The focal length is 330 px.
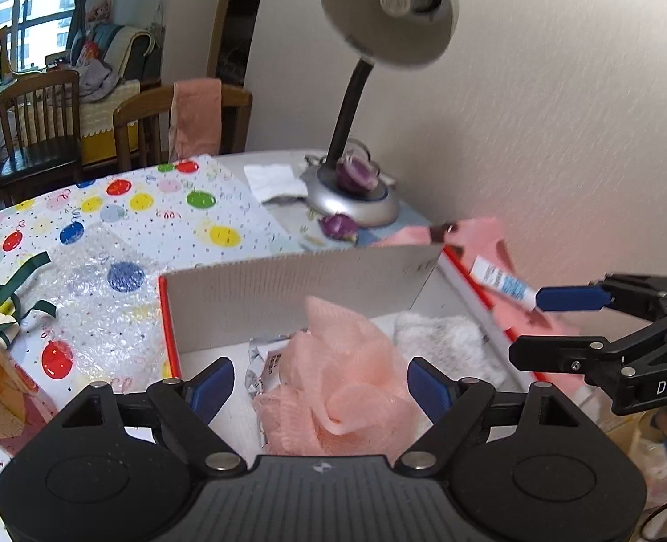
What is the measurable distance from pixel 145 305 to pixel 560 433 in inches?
13.71

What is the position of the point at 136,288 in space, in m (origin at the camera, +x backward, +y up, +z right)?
(-0.314, -0.018, -0.211)

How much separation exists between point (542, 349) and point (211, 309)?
0.233 metres

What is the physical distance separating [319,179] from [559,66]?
0.440 m

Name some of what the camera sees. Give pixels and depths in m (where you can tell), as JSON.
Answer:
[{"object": "desk lamp", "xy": [351, 200], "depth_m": 0.495}, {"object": "pink mesh bath pouf", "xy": [338, 374]}, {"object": "open cardboard box", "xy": [302, 289]}, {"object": "white fluffy cloth", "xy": [445, 343], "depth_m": 0.265}]

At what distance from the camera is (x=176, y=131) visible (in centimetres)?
84.2

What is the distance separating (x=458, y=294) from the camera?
1.037ft

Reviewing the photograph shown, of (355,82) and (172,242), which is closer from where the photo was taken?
(172,242)

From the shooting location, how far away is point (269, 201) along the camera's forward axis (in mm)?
486

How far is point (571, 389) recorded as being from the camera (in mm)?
329

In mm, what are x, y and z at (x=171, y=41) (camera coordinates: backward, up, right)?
(-1343, 1270, -867)

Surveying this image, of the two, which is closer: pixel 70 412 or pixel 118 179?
pixel 70 412

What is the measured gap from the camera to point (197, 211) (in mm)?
431

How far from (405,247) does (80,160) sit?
138.3 centimetres

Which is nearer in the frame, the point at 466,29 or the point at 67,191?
the point at 67,191

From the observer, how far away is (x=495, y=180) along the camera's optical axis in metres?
0.507

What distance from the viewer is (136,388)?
241 mm

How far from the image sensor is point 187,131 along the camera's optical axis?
0.855 metres
